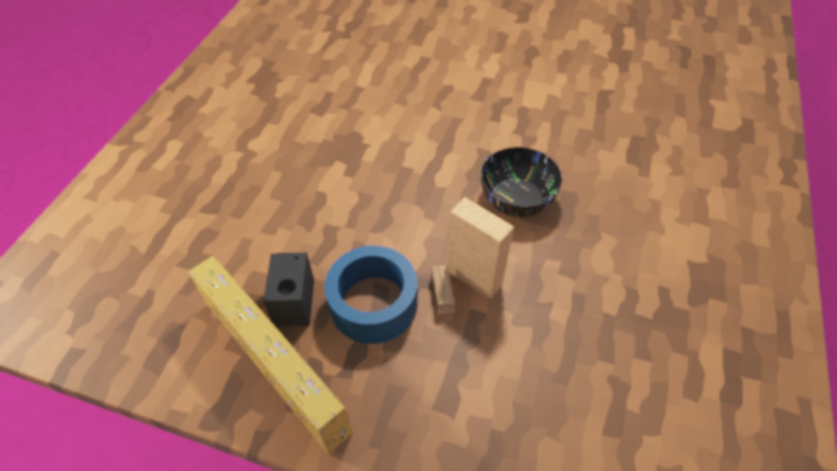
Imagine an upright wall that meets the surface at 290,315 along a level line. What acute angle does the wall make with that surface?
0°
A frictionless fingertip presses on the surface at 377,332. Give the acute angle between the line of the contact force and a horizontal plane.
0°
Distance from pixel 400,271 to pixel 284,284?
5 inches
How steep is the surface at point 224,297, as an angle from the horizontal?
0°
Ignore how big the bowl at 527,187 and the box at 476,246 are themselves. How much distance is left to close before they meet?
3 inches
